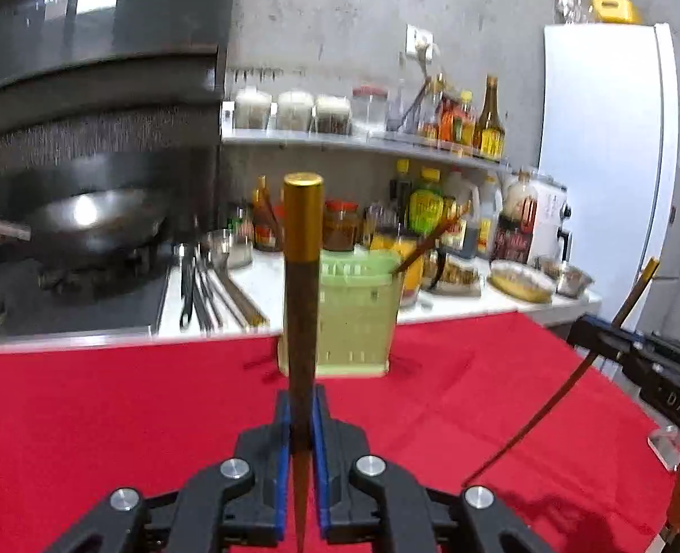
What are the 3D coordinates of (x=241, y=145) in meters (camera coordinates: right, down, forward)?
(-0.227, -0.320, 0.779)

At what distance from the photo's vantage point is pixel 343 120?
2.461 feet

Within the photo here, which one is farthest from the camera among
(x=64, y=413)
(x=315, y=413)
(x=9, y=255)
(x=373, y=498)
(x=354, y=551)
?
(x=9, y=255)

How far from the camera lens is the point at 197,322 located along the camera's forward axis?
1.627 ft

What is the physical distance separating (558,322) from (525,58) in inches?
36.09

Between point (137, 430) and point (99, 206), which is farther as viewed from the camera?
point (99, 206)

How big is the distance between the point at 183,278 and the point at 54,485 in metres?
0.488

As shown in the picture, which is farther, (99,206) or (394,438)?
(99,206)

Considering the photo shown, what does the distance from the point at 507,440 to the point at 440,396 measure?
10.3 cm

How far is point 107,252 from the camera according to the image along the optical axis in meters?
0.491

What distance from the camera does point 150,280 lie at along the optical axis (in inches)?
23.38

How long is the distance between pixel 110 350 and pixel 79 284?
0.237 m

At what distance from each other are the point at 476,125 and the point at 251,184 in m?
0.644

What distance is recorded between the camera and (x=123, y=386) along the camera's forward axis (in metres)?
0.331

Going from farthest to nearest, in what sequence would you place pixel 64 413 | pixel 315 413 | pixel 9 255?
pixel 9 255 → pixel 64 413 → pixel 315 413

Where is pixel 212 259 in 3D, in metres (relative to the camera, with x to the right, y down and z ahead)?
(-0.266, -0.039, 0.698)

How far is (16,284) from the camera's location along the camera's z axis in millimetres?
514

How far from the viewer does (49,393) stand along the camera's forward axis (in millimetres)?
286

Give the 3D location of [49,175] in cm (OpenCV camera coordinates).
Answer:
(-68.4, -27.3, 60.4)

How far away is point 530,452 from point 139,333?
0.529m

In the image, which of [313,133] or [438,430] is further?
[313,133]

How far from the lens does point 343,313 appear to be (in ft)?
1.275

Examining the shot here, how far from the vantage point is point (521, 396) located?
40.9 cm
